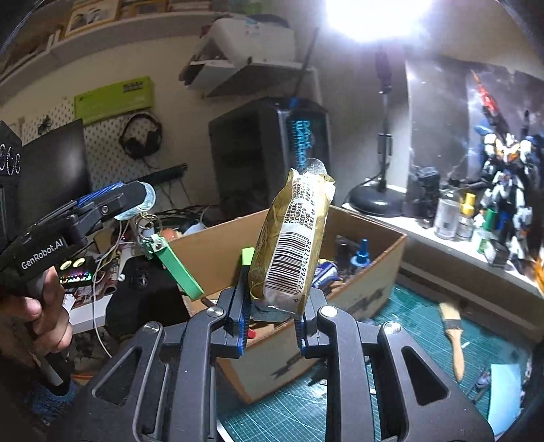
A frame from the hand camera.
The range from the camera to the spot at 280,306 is 7.5 centimeters.
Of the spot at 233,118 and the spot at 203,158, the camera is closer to the spot at 233,118.
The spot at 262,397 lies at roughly 21.9 centimeters from the camera.
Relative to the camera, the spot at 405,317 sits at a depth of 31.3 centimeters.
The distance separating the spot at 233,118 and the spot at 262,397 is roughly 69.1 centimeters.
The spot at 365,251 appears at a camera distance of 33.9 centimeters.
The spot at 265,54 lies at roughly 45.5 centimeters from the camera.
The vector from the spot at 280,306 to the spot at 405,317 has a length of 38.5 centimeters.
